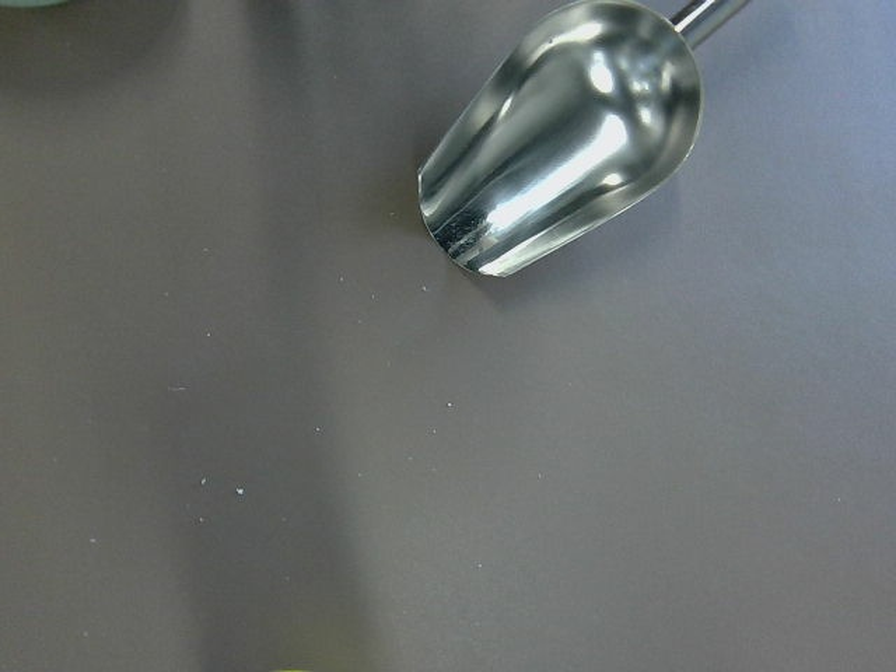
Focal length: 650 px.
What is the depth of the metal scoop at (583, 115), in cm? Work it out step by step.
Actual span ~ 9.7 cm
Edge pixels: (511, 53), (662, 183)
Span in pixels = sqrt((662 - 511)**2 + (183 - 53)**2) = 199 px
Distance from the camera = focal length * actual span / span in pixels = 650 * 9.7 / 199 = 31.7 cm
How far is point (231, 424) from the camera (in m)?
0.34
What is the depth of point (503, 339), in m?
0.34
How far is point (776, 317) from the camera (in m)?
0.35
